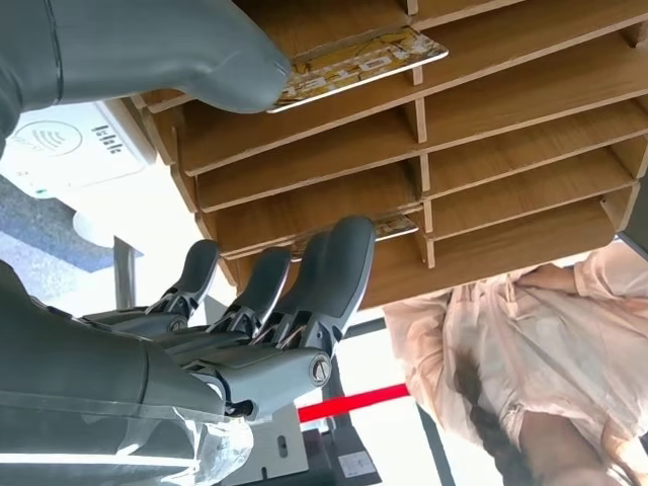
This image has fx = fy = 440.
depth of the surface at (485, 333) - 78.5 centimeters
depth order the surface at (415, 90) vs the surface at (553, 274) - farther - the surface at (553, 274)
farther target (the surface at (478, 375), the surface at (465, 177)) - the surface at (478, 375)
depth of the surface at (392, 432) - 314.5 centimeters
the surface at (415, 90) to the surface at (392, 432) straight line - 333.2 centimeters
the surface at (503, 103) z distance from camera - 18.4 centimeters
Distance (the surface at (485, 333), the surface at (503, 103)) - 67.1 centimeters
